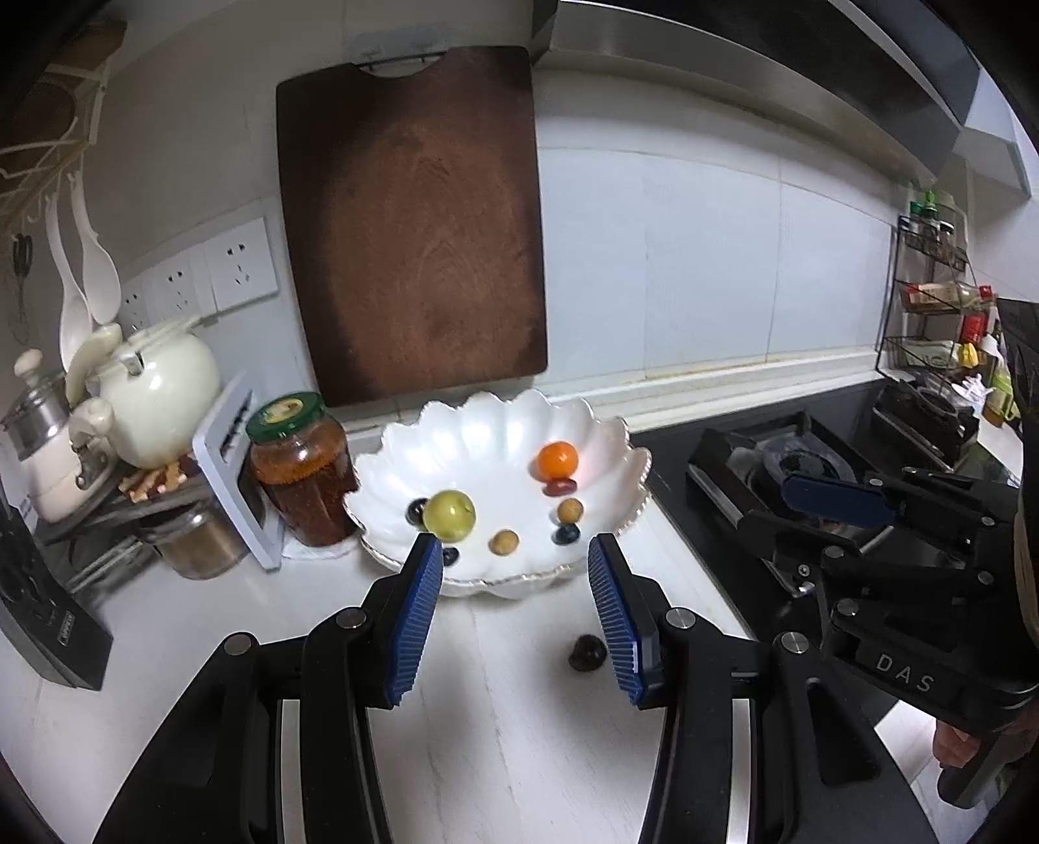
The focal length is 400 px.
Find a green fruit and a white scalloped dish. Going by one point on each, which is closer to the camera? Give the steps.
Green fruit: pixel (449, 514), depth: about 34.5 cm
White scalloped dish: pixel (481, 446), depth: about 47.7 cm
Comparison: 34.5 < 47.7
Closer to the camera: green fruit
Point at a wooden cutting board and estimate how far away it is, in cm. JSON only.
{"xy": [413, 197], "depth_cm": 33.3}
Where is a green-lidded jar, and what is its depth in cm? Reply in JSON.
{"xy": [300, 464], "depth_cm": 32.0}
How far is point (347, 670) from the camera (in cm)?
6.3
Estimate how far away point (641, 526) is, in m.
0.374
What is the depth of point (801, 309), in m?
0.538
